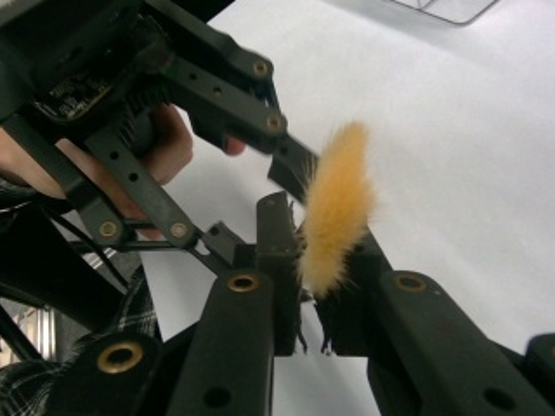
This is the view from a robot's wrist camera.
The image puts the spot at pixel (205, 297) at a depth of 25.1 cm.
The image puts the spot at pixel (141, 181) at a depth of 12.7 cm.
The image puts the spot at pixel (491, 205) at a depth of 19.8 cm.
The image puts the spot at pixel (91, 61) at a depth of 12.7 cm.
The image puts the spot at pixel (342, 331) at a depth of 8.3 cm.
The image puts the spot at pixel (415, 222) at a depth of 21.2 cm.
